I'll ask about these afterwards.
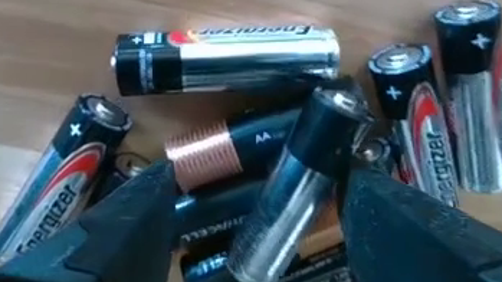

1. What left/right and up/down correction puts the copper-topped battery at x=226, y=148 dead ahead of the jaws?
left by 8 millimeters; up by 5 millimeters
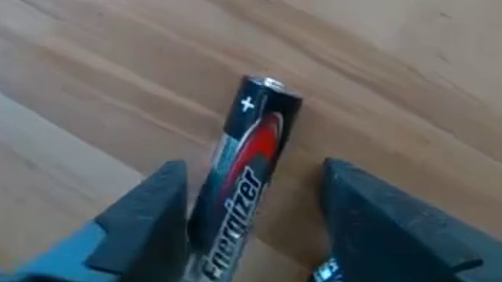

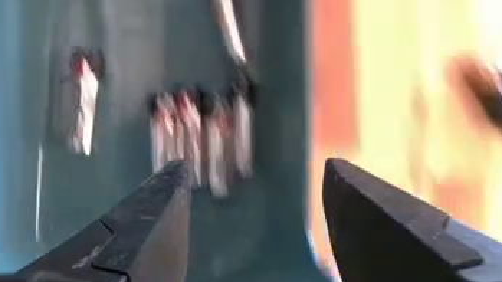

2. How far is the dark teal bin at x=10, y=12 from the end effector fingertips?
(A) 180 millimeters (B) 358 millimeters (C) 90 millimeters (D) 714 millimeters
A
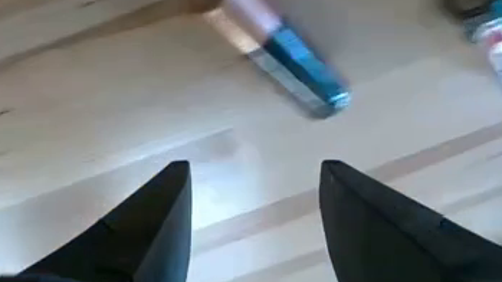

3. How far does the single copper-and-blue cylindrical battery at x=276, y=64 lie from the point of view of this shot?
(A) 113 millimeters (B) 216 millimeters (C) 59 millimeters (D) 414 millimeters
A
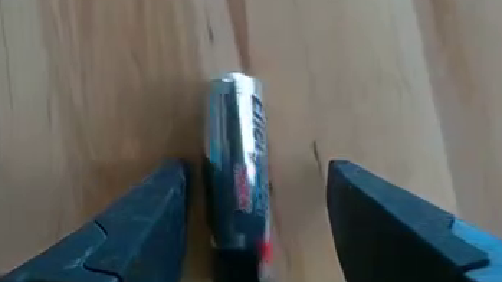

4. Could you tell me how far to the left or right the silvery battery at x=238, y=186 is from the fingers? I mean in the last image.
left by 6 millimeters
